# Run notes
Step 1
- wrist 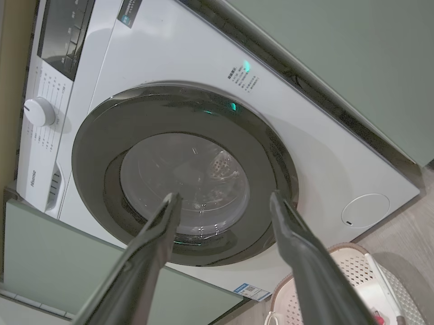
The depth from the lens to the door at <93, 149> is 43.0 centimeters.
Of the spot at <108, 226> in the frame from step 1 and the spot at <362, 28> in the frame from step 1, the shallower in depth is the spot at <362, 28> in the frame from step 1.
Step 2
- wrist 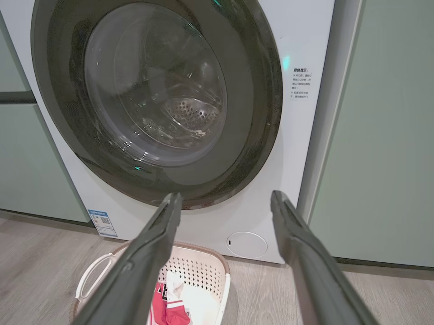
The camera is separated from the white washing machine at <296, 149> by 42.9 centimeters.
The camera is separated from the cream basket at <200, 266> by 55.3 centimeters.
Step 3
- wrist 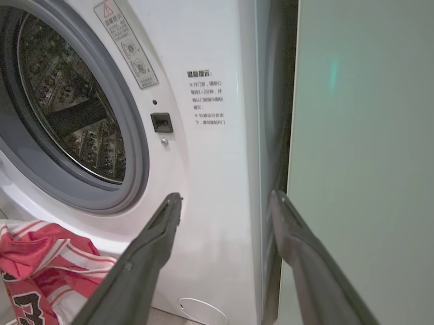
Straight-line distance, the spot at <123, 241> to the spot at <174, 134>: 28.5 centimeters.
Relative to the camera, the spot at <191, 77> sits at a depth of 18.9 centimeters.
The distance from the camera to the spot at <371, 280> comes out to 25.4 centimeters.
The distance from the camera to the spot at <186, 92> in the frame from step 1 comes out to 35.0 centimeters.
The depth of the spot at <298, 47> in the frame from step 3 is 15.8 centimeters.
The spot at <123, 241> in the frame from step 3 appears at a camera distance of 42.5 centimeters.
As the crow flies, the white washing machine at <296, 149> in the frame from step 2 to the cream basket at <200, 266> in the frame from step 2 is 37.0 centimeters.
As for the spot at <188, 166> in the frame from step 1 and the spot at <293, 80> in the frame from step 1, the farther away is the spot at <188, 166> in the frame from step 1.
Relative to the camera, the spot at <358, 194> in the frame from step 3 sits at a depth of 20.2 centimeters.
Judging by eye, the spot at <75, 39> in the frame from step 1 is 36.4 centimeters from the camera.
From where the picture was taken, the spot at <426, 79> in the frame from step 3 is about 14.2 centimeters away.
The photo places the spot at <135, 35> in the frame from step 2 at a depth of 40.4 centimeters.
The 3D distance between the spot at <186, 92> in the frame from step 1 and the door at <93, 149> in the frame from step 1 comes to 22.3 centimeters.
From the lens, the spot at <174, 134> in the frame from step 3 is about 25.0 centimeters away.
